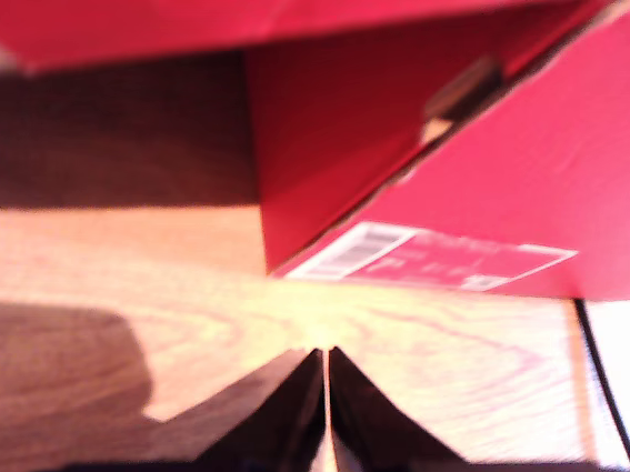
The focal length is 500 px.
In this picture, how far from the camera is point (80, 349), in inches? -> 4.6 inches
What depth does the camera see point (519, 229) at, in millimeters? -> 134 millimeters
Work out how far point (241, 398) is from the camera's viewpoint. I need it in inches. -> 5.3 inches
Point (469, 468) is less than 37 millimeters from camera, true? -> nope
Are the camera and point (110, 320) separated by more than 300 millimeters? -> nope
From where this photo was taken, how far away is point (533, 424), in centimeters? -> 19.6 centimeters
